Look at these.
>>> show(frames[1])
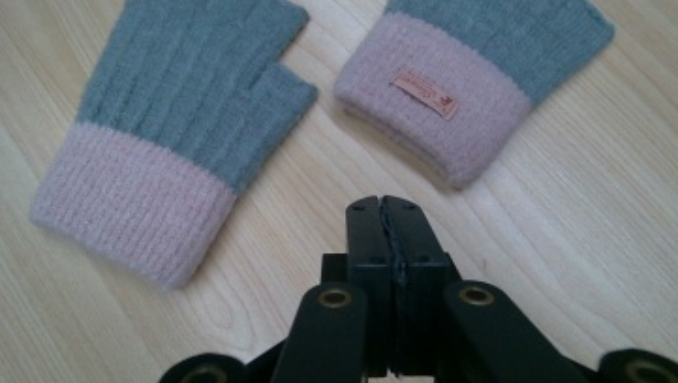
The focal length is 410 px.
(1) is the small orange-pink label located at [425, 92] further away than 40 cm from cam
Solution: nope
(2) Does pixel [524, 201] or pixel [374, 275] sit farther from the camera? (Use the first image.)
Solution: The farther one is pixel [524, 201].
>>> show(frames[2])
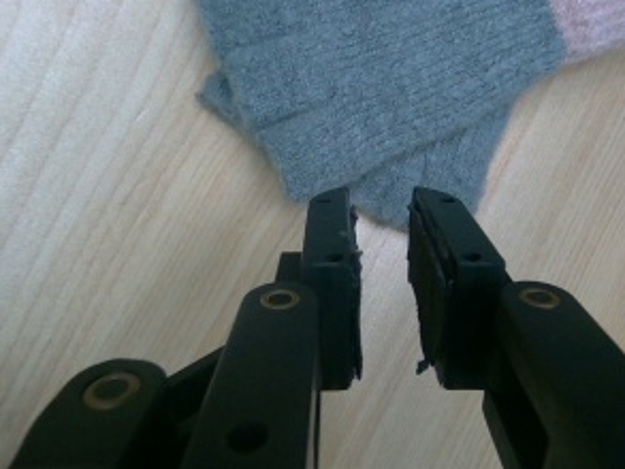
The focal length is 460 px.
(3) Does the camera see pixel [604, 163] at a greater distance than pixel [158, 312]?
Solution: yep
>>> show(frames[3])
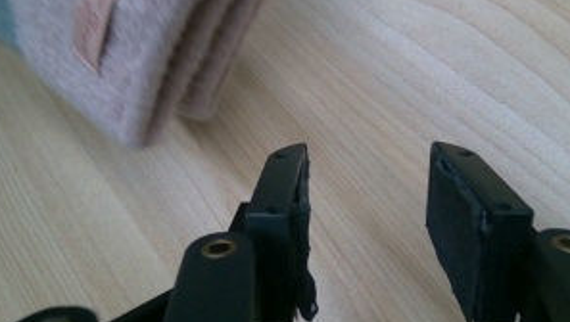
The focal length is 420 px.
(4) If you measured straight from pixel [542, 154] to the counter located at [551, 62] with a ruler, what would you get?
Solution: I'd say 3.7 cm.
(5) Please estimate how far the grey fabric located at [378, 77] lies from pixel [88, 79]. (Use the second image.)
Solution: Around 8.3 cm, point to point.
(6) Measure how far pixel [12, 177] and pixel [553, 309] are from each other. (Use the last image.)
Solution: Estimated: 21.4 cm.
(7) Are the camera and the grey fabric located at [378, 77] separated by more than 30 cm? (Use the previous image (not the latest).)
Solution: nope
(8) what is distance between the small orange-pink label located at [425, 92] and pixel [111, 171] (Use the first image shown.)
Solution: The distance is about 14.4 cm.
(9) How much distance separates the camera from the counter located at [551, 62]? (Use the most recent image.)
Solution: 14.5 cm from the camera.
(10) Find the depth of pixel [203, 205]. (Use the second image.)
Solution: Approximately 14.0 cm.
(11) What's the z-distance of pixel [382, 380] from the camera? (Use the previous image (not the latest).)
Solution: Looks like 15.0 cm.
